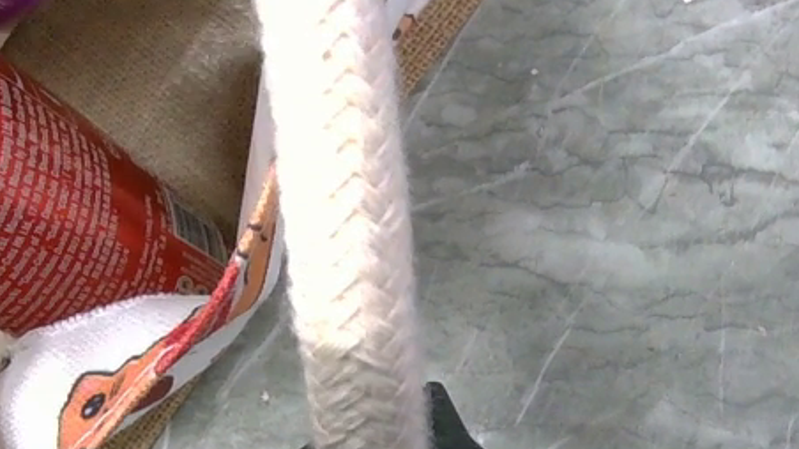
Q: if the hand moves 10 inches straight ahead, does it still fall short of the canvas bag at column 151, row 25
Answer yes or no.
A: No.
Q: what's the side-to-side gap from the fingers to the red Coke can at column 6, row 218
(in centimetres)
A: For the red Coke can at column 6, row 218: 7.5 centimetres to the left.
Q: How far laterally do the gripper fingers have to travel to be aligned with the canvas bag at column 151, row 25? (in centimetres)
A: Probably 9.2 centimetres to the left.
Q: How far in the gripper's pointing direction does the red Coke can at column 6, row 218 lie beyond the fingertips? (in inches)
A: Close to 0.4 inches.
